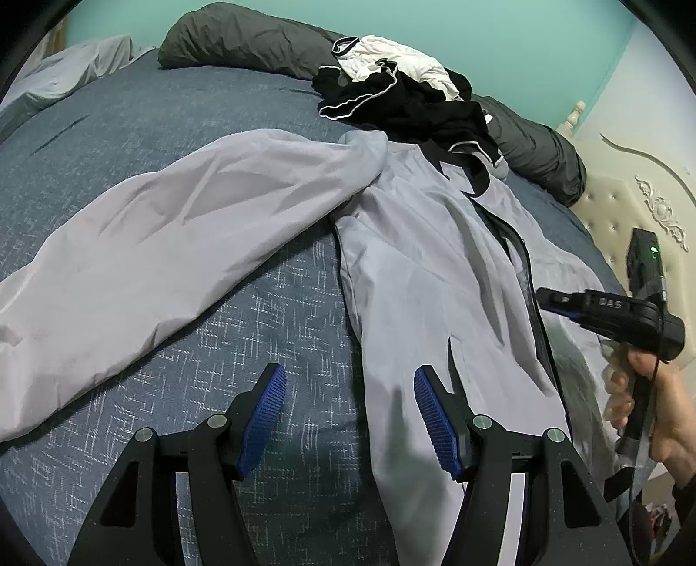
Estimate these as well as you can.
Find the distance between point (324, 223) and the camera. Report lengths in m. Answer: Somewhere near 0.243 metres.
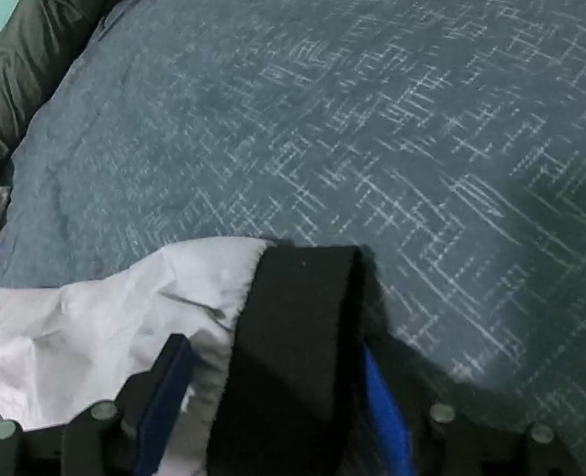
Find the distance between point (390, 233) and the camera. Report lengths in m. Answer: Somewhere near 0.128 metres.
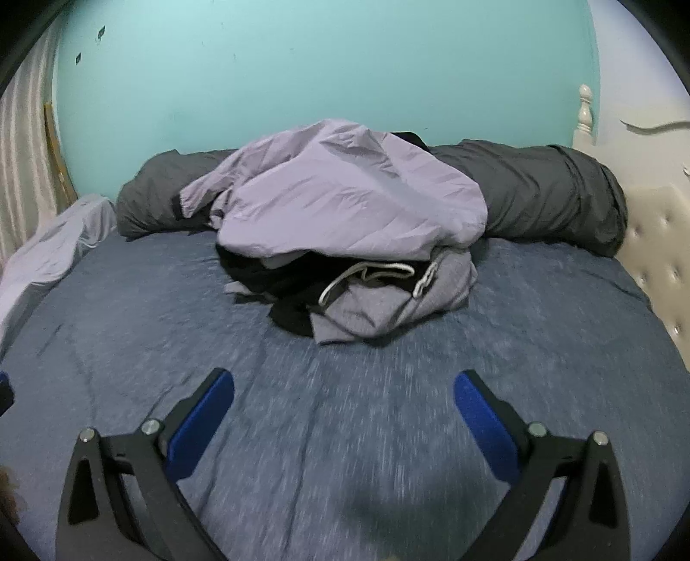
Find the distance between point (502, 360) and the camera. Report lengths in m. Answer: Somewhere near 0.348 metres.
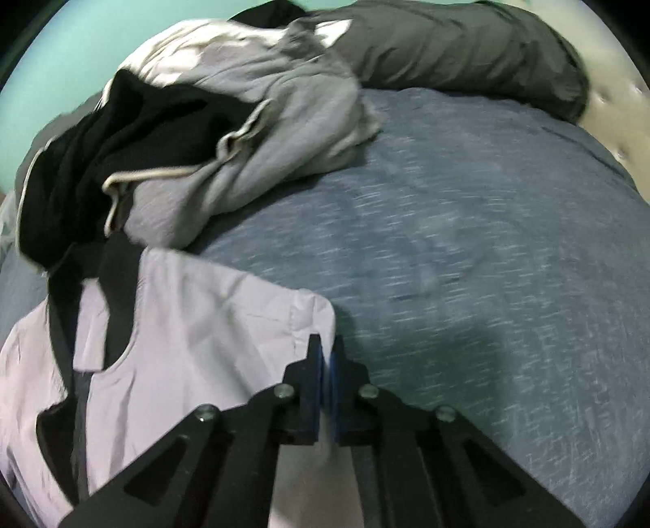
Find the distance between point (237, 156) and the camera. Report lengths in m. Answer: Somewhere near 0.166 metres.
